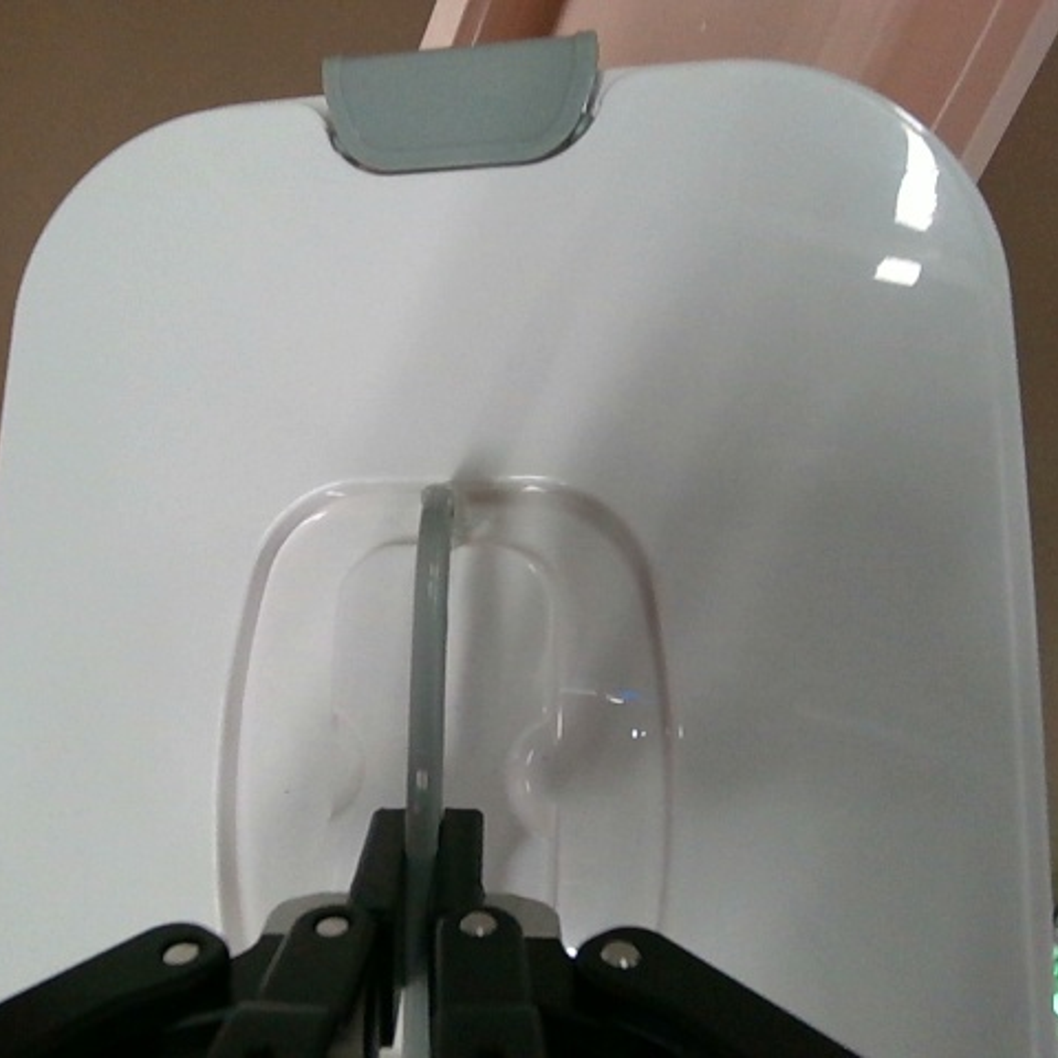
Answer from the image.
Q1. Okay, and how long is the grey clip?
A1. 5.9 cm

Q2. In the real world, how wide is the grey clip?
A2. 2.5 cm

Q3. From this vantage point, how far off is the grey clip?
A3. 18.8 cm

